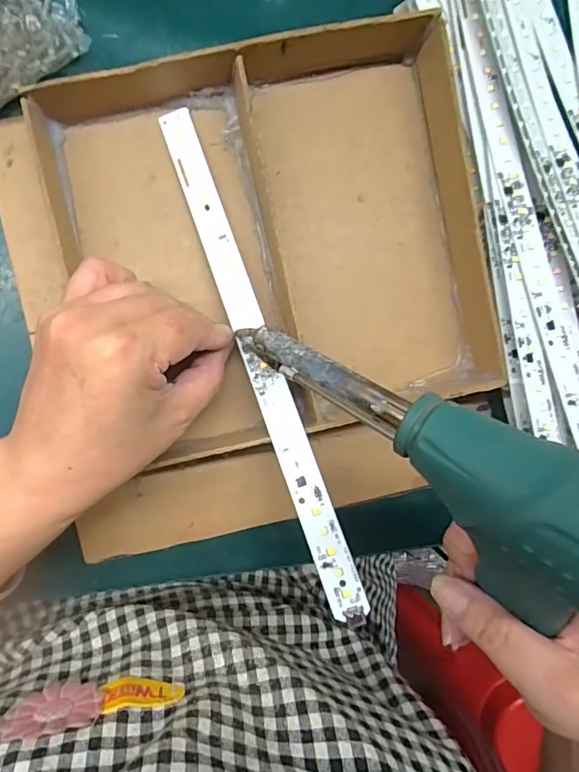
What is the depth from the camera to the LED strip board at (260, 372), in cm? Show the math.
Opposite edges: (173, 110), (356, 623)
Actual size across the view ≈ 28.8 cm
Apparent size = sqrt((356 - 173)^2 + (623 - 110)^2) = 545 px
Focal length ≈ 490 px
Distance = focal length * actual size / apparent size = 490 * 28.8 / 545 = 25.9 cm
